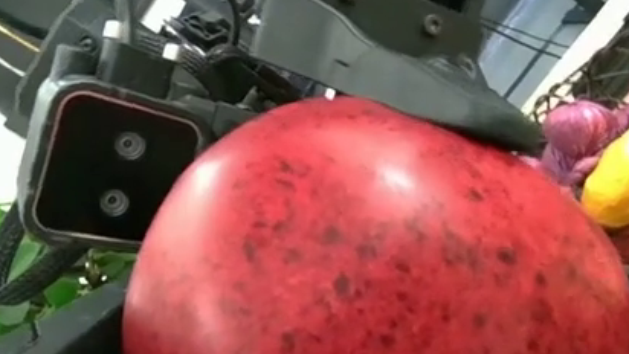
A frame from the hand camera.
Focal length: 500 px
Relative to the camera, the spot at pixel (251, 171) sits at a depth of 7.1 cm.
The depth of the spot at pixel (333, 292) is 6.2 cm.
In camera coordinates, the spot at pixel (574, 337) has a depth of 6.4 cm.
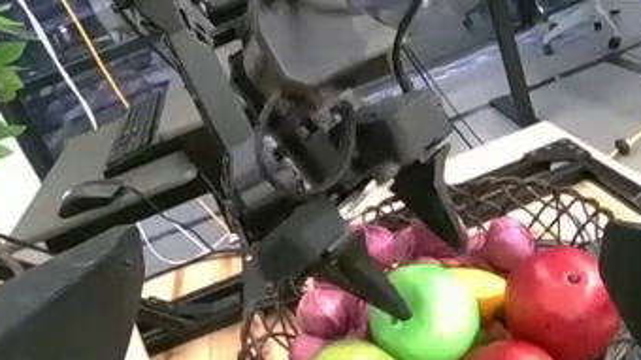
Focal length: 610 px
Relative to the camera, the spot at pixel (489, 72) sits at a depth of 352.1 cm.
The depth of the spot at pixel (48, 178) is 127.3 cm.
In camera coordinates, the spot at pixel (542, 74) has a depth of 322.7 cm.
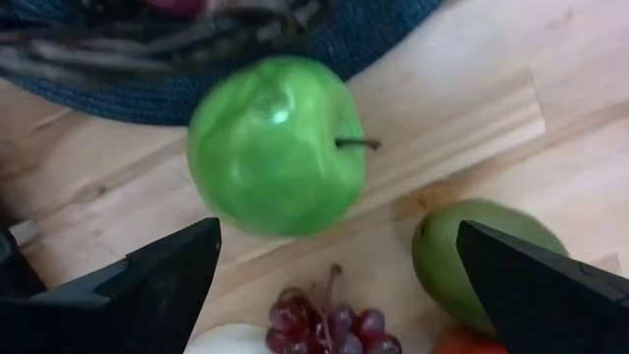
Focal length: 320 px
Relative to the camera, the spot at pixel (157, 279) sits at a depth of 7.0 cm.
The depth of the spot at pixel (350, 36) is 17.2 cm.
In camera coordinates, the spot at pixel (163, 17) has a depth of 17.2 cm.
